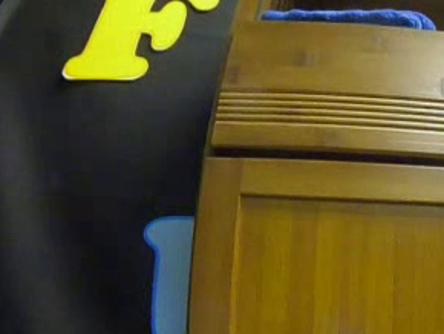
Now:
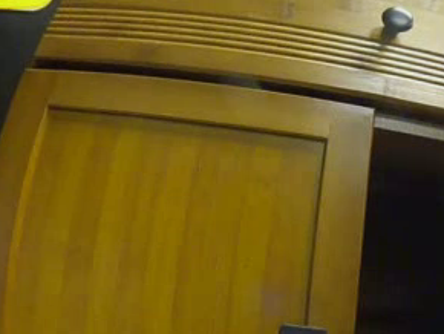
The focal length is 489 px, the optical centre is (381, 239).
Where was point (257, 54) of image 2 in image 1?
[428, 133]
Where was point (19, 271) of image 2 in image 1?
out of view
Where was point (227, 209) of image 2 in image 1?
[430, 278]
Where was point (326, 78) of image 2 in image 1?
out of view
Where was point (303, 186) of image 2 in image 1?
out of view
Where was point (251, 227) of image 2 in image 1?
out of view
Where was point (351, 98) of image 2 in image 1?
out of view
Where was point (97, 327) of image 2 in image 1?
out of view
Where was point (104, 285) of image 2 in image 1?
out of view
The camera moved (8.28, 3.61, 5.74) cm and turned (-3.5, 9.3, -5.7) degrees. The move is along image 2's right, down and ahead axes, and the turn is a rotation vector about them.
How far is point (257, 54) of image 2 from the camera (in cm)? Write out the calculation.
In image 1: (428, 133)
Lens distortion: too large to triangulate
Depth by eye ≈ 34.8 cm
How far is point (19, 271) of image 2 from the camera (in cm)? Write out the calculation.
In image 1: out of view, so can't triangulate
Depth by eye ≈ 27.8 cm
